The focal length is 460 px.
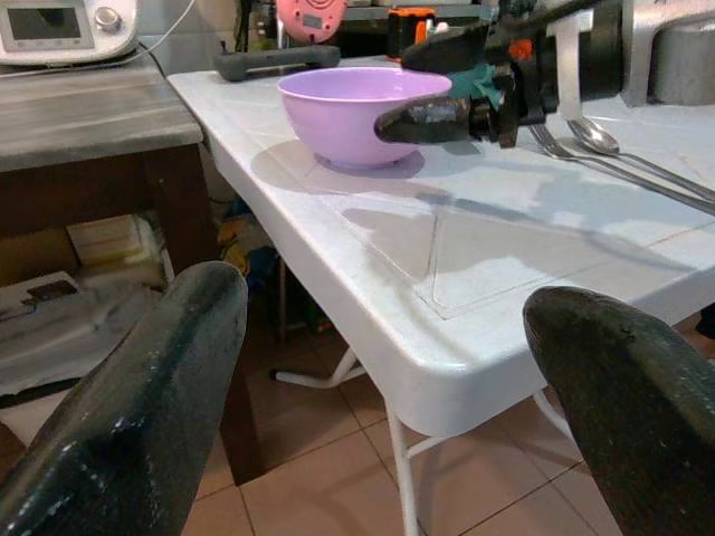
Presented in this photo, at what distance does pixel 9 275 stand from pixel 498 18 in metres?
1.04

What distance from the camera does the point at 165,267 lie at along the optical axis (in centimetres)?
103.2

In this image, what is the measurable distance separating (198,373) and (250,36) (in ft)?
3.31

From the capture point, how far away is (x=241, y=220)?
2.918 ft

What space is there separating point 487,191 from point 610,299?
273 mm

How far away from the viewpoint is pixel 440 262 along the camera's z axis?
0.26 m

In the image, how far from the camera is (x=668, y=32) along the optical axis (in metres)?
0.21

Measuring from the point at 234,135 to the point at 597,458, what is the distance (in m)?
0.46

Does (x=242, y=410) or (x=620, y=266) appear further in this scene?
(x=242, y=410)

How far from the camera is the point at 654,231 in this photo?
0.960 ft

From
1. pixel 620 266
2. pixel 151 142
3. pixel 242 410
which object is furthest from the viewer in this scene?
pixel 242 410

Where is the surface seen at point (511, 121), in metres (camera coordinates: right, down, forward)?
(0.084, -0.081, 0.252)

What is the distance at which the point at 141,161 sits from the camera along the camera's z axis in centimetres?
48.7

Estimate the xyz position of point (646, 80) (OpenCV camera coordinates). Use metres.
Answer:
(0.146, -0.094, 0.229)

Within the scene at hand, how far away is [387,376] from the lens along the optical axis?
224 millimetres

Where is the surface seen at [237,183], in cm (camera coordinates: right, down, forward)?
(-11.5, -7.7, 42.3)

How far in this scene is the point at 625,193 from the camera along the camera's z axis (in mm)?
344

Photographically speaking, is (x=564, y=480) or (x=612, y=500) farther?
(x=564, y=480)

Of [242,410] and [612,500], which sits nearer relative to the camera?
[612,500]

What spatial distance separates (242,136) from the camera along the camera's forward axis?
1.515 feet

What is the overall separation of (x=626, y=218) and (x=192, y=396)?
0.32 meters

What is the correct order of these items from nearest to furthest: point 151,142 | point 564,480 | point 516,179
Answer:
point 516,179 < point 151,142 < point 564,480

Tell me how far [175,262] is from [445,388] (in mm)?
472
